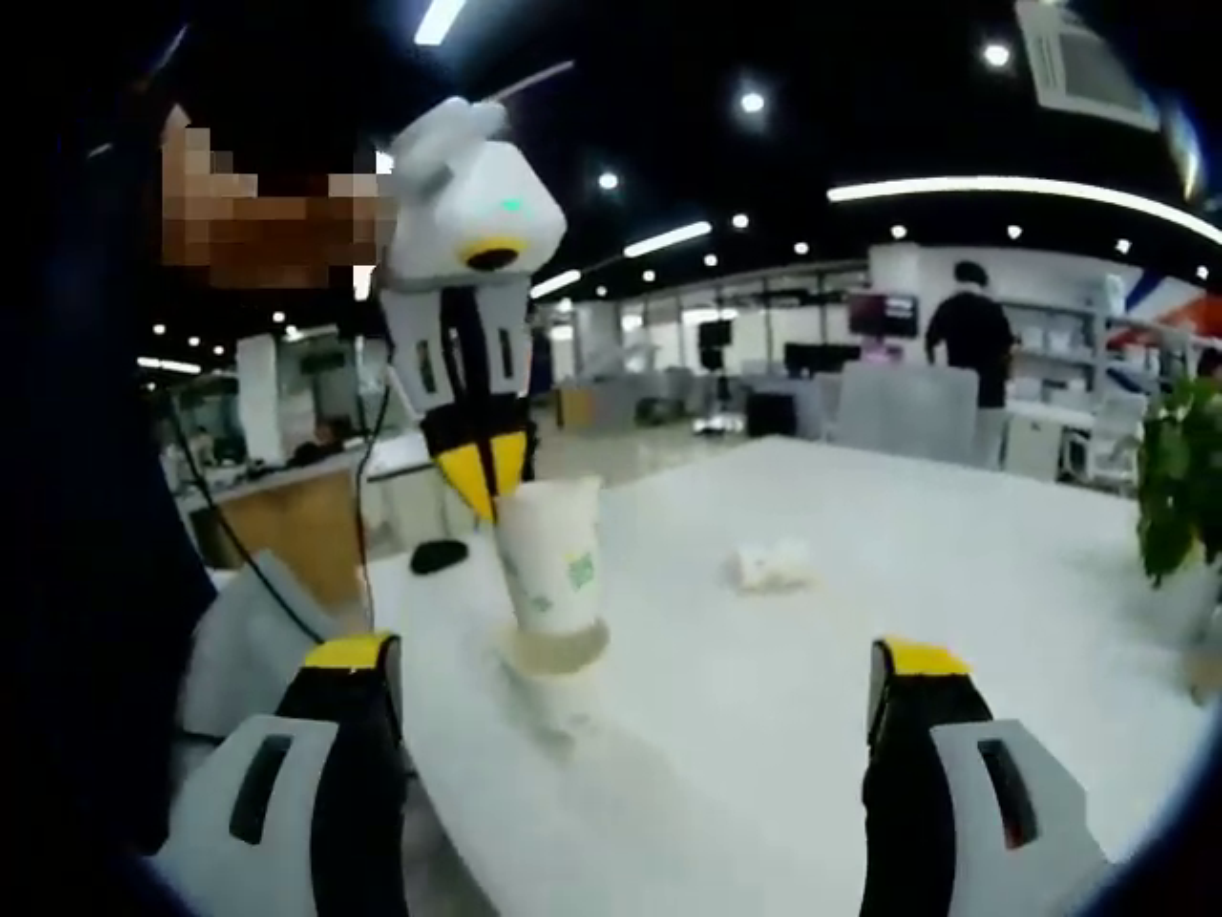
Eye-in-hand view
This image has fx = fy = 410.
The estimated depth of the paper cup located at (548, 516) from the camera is 7.9in.
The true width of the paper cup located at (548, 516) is 2.1in.
